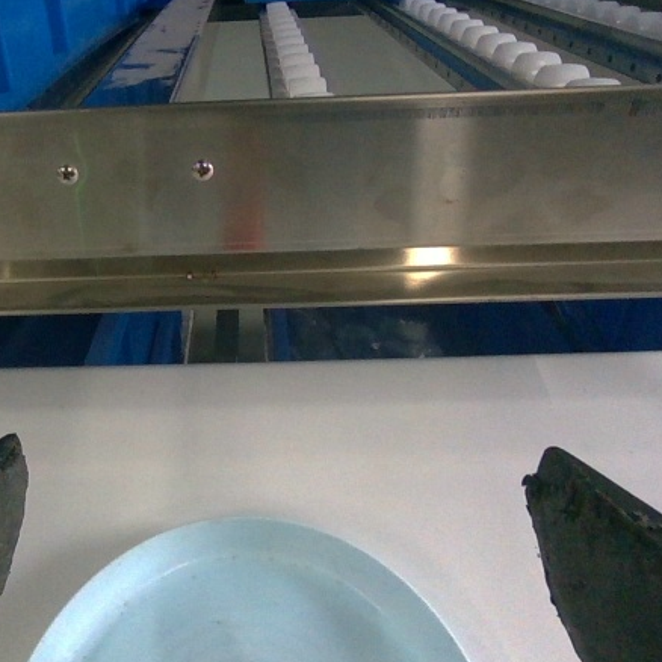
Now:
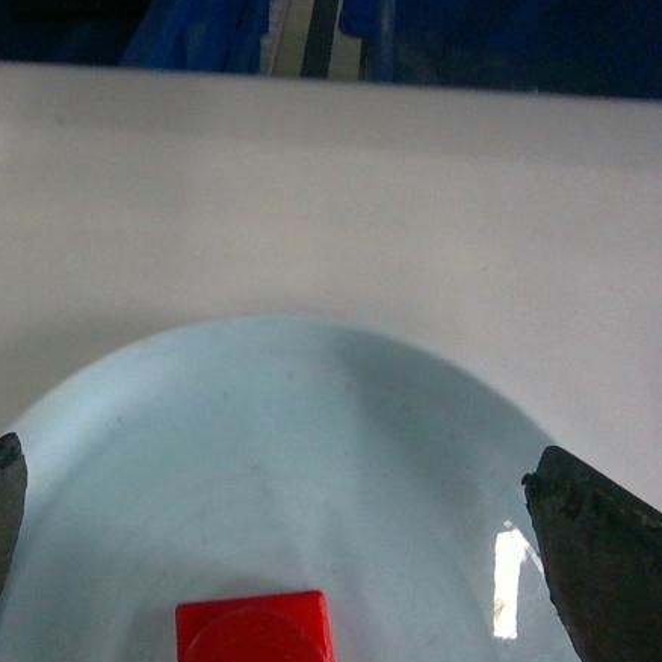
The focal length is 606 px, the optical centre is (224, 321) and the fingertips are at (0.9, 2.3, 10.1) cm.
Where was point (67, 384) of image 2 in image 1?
[90, 582]
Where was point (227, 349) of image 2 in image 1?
[191, 545]
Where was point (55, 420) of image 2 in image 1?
[82, 610]
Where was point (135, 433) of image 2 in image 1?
[136, 611]
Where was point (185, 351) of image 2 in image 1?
[164, 549]
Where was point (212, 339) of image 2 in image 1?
[181, 539]
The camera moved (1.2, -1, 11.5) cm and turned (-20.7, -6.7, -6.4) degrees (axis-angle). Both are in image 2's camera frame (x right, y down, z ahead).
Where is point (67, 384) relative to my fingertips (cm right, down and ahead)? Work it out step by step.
Match in image 1: (90, 582)
Lens distortion: small
Without the rotation = (90, 582) rotated by (20.7, 6.7, 6.4) degrees = (157, 335)
Disparity in x = 157 - 67 = 90 px
Pixels from centre = 157 - 224 = -67 px
Depth = (focal length × move right - pixels from centre × move ahead) / disparity = (606 × 1.2 - (-67) × 11.5) / 90 = (727.2 - (-770.5)) / 90 = 1497.7 / 90 = 16.6 cm
Right of the camera = (x - centre x) × depth / focal length = (67 - 224) × 16.6 / 606 = -4.3 cm
Down from the camera = (y - centre y) × depth / focal length = (384 - 321) × 16.6 / 606 = 1.7 cm
From the fingertips = (right, down, depth) - fingertips = (-4.3, 1.7, 16.6) - (0.9, 2.3, 10.1) = (-5.2, -0.6, 6.5) cm
Is that point where the fingertips would close? no
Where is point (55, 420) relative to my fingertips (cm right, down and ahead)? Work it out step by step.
Match in image 1: (82, 610)
Lens distortion: small
Without the rotation = (82, 610) rotated by (20.7, 6.7, 6.4) degrees = (149, 357)
Disparity in x = 149 - 55 = 94 px
Pixels from centre = 149 - 224 = -75 px
Depth = (focal length × move right - pixels from centre × move ahead) / disparity = (606 × 1.2 - (-75) × 11.5) / 94 = (727.2 - (-862.5)) / 94 = 1589.7 / 94 = 16.9 cm
Right of the camera = (x - centre x) × depth / focal length = (55 - 224) × 16.9 / 606 = -4.7 cm
Down from the camera = (y - centre y) × depth / focal length = (420 - 321) × 16.9 / 606 = 2.8 cm
From the fingertips = (right, down, depth) - fingertips = (-4.7, 2.8, 16.9) - (0.9, 2.3, 10.1) = (-5.6, 0.5, 6.8) cm
Is that point where the fingertips would close? no
